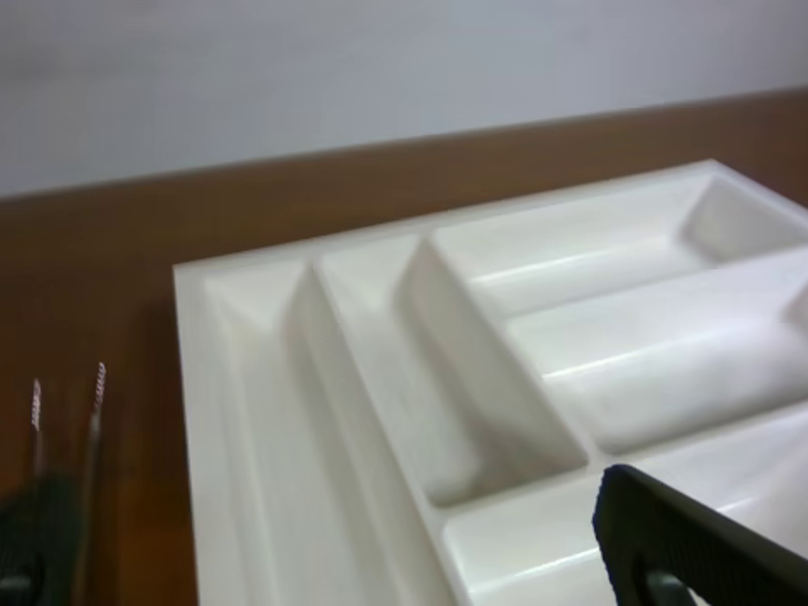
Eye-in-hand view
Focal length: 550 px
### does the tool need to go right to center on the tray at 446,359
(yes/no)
yes

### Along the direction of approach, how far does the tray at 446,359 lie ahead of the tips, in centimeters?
23.3 centimeters

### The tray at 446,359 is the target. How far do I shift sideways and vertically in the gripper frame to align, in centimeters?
right: 6.8 centimeters, down: 11.6 centimeters

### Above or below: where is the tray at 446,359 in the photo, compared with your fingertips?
above

